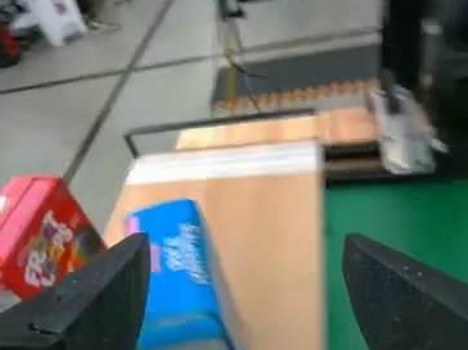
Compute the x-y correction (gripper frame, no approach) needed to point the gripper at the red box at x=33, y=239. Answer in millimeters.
107 left and 53 down
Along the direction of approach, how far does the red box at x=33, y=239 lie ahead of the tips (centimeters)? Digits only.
10.5
